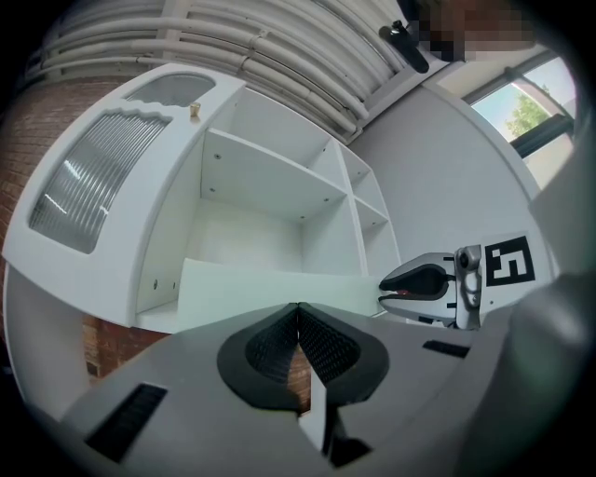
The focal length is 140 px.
The distance separating the surface at 331,337 and the surface at 184,155 is roughly 27.5 cm.
The surface at 171,222 and the surface at 184,155 differ in depth, and the closer of them is the surface at 184,155.
Between the surface at 327,115 and the surface at 331,337, the object deeper in the scene is the surface at 327,115.
From the lens, the surface at 364,120 is about 98.9 cm away.
Of the surface at 419,233 and the surface at 413,266, nearest the camera position is the surface at 413,266.
As the crow flies, the surface at 364,120 to the surface at 413,266 is 143.4 cm.
